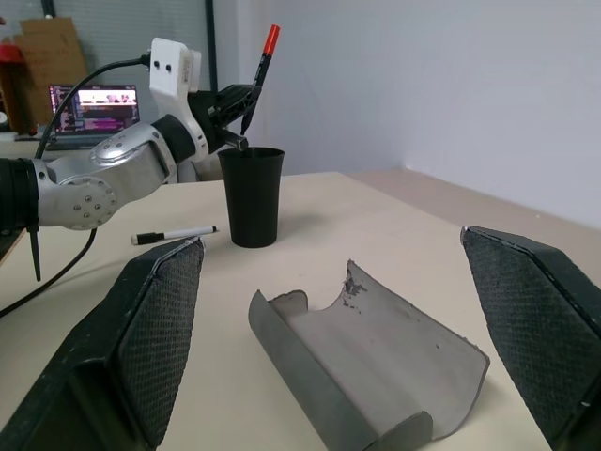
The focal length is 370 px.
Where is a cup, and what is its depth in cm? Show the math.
Position in the image: (253, 195)
Endpoints: (226, 197), (278, 197)
Size in pixels = 278 − 226 = 52 px
Actual size ≈ 6.4 cm
Depth = focal length × actual size ÷ size in pixels = 370 × 6.4 ÷ 52 = 45.5 cm
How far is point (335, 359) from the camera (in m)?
0.28
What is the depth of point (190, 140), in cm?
37.6
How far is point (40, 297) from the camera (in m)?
0.36
